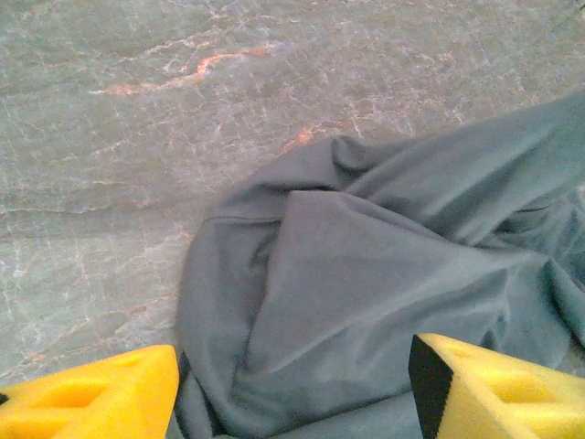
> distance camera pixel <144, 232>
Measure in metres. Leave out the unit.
0.269
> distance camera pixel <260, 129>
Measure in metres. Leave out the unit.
0.330
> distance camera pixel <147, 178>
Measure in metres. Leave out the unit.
0.282
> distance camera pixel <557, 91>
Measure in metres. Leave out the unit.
0.516
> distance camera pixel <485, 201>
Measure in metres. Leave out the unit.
0.285
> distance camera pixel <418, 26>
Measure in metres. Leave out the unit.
0.454
